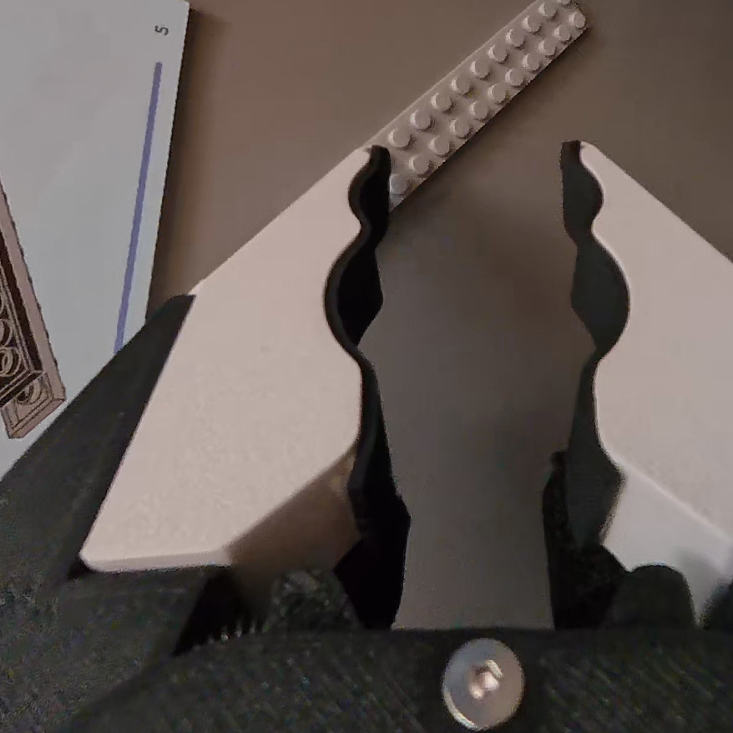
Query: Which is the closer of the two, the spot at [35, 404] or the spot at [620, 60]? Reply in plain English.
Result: Looking at the spot at [35, 404] and the spot at [620, 60], what sits nearer the lens is the spot at [35, 404].
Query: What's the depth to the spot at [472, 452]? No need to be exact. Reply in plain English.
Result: The depth at the spot at [472, 452] is 0.18 m.
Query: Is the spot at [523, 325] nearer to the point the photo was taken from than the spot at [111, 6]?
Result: no
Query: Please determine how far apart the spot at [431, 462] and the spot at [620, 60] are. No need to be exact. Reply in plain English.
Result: The distance of the spot at [431, 462] from the spot at [620, 60] is about 0.13 m.
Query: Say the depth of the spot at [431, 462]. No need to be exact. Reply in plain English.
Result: The estimated depth of the spot at [431, 462] from the camera is 0.17 m.
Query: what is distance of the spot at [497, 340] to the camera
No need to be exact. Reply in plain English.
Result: The spot at [497, 340] sits 0.18 m from the camera.
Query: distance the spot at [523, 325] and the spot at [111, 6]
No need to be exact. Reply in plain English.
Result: The direct distance between the spot at [523, 325] and the spot at [111, 6] works out to 0.12 m.
